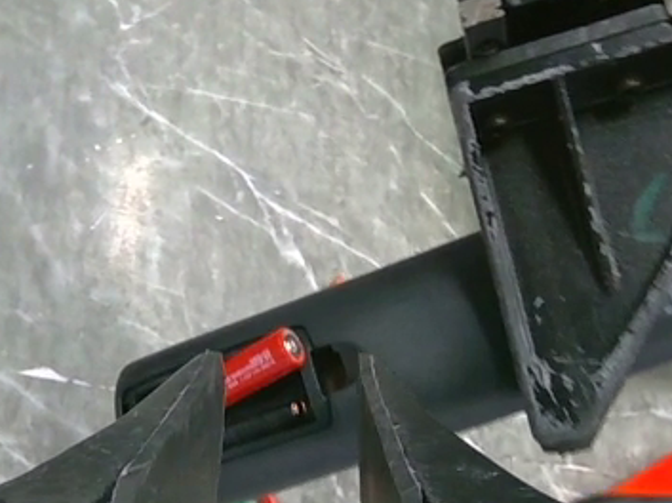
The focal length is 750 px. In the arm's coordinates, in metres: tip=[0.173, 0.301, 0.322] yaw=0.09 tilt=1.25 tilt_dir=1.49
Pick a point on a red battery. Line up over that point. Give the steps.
Red battery: at (257, 366)
Going straight down, the gripper lands at: (47, 477)
Error right in the image ≈ 0.009 m
Error up in the image ≈ 0.009 m
Image right, in the arm's axes = (cos(yaw), sin(yaw)) = (cos(0.09), sin(0.09)) = (0.996, 0.090)
Image up, in the arm's axes = (-sin(yaw), cos(yaw)) = (-0.090, 0.996)
Move = error right × image right + error up × image up = 0.009 × (0.996, 0.090) + 0.009 × (-0.090, 0.996) = (0.008, 0.010) m
New position = tip + move = (0.173, 0.301) + (0.008, 0.010) = (0.181, 0.311) m
Distance to move = √(0.008² + 0.010²) = 0.013 m
Lined up before the move (within 0.02 m)? 0.013 < 0.02, so yes
